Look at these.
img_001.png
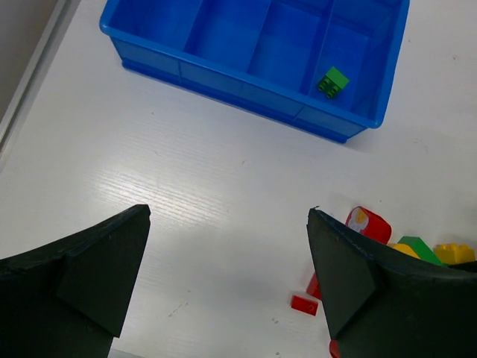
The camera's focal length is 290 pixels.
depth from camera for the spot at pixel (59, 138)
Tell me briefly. Somewhere near 0.377 m.
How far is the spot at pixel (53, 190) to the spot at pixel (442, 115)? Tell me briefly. Around 0.574 m.
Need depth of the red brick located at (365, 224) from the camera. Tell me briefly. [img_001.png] Somewhere near 0.356 m.
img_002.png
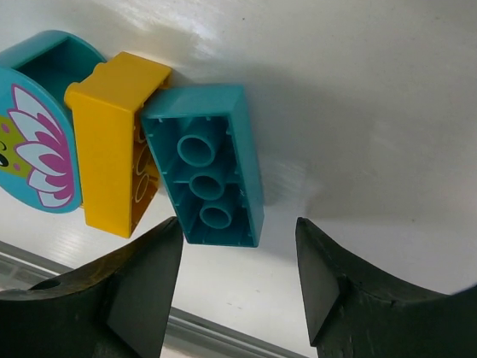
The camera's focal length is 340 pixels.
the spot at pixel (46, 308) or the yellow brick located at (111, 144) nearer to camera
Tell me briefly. The spot at pixel (46, 308).
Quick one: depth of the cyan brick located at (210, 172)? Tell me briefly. That's 0.115 m.
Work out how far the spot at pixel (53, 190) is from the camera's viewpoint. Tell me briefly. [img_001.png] Somewhere near 0.366 m.
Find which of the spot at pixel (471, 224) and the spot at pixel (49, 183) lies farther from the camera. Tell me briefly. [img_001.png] The spot at pixel (471, 224).
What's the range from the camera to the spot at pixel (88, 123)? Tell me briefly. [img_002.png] I'd estimate 0.103 m.
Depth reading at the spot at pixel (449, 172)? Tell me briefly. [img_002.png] About 0.121 m.
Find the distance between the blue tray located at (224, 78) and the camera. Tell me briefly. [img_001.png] Maybe 0.348 m.
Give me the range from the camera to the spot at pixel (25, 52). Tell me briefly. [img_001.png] The depth is 0.408 m.
